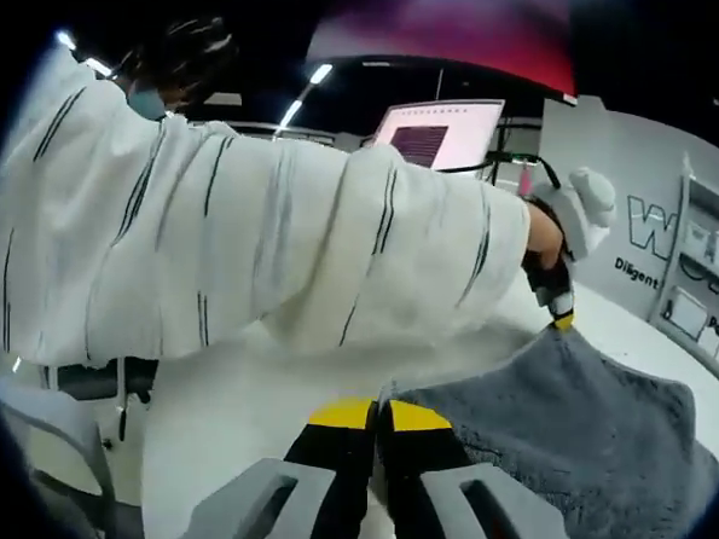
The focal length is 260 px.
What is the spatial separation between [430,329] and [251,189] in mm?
131

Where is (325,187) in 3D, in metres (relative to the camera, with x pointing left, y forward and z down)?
(0.016, 0.113, -0.038)

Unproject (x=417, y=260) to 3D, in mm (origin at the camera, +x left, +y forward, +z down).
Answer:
(-30, 130, -5)

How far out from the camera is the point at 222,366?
0.510ft

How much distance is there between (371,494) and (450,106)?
62.1 centimetres

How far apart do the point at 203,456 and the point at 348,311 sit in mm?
115

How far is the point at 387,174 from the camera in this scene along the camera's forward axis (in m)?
0.119

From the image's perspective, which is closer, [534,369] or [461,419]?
[461,419]

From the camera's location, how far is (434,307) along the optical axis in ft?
0.471

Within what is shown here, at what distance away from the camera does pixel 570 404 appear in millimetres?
144

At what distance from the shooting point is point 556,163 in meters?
1.917

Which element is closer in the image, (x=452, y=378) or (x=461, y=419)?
(x=461, y=419)

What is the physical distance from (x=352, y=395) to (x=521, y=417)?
0.130 m

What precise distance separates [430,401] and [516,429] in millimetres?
70

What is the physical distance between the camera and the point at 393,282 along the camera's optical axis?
13.0cm

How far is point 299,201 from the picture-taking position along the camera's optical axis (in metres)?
0.109

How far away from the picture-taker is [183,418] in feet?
0.342

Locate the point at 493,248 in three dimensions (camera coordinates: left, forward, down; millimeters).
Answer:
(-80, 138, -13)

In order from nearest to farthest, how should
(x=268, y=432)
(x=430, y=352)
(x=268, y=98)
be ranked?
(x=268, y=432) < (x=430, y=352) < (x=268, y=98)

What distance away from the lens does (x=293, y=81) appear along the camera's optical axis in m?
3.601

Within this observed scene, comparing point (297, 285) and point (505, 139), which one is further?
point (505, 139)

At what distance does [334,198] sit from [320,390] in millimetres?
122

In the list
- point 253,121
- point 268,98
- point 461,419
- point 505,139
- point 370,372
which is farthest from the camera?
point 253,121
